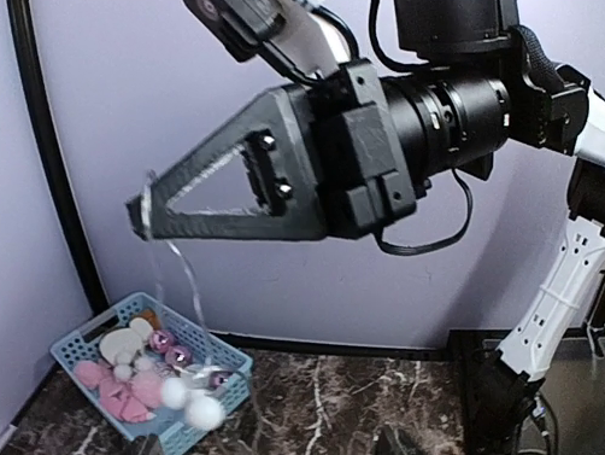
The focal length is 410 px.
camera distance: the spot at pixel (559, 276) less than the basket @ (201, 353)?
Yep
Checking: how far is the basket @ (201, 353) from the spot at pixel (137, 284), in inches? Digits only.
9.5
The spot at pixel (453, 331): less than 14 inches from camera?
Nope
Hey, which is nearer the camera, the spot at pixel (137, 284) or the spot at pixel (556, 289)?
spot at pixel (556, 289)
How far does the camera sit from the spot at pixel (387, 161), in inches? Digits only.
6.0
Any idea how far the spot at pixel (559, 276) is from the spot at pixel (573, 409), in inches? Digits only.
11.5
